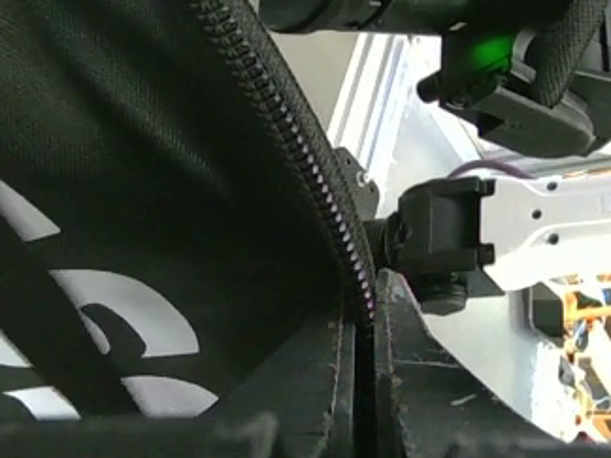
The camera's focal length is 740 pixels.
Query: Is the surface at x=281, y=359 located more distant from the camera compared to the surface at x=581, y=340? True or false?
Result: False.
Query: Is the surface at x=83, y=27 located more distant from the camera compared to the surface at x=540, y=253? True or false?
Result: False.
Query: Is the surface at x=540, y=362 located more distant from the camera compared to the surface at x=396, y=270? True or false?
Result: True.
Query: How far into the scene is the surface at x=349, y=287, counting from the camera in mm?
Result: 126 mm.
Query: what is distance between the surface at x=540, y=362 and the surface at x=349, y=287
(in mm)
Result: 911 mm.
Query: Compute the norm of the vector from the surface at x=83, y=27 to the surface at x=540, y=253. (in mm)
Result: 380 mm.
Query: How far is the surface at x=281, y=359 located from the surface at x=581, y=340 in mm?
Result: 3305 mm.
